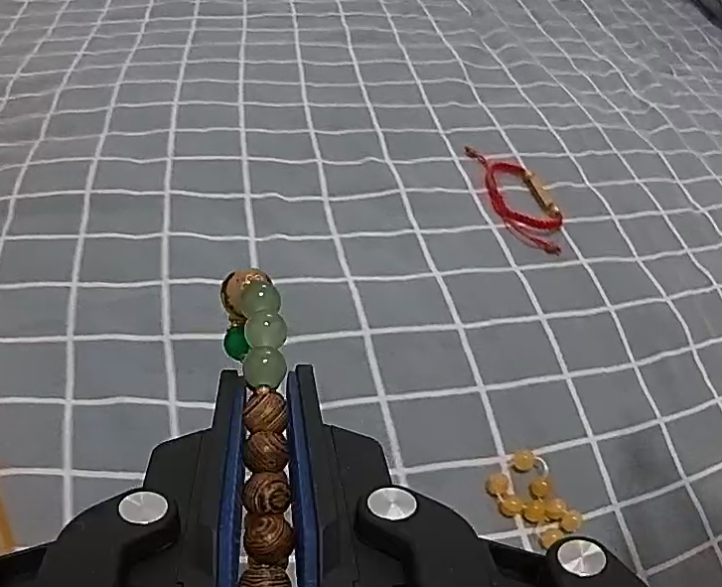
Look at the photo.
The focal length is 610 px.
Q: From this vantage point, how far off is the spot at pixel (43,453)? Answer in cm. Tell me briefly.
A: The spot at pixel (43,453) sits about 24.1 centimetres away.
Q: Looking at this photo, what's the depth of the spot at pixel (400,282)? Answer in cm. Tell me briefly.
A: That's 33.9 centimetres.
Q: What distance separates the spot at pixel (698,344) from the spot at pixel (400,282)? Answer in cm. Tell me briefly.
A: Roughly 19.5 centimetres in a straight line.
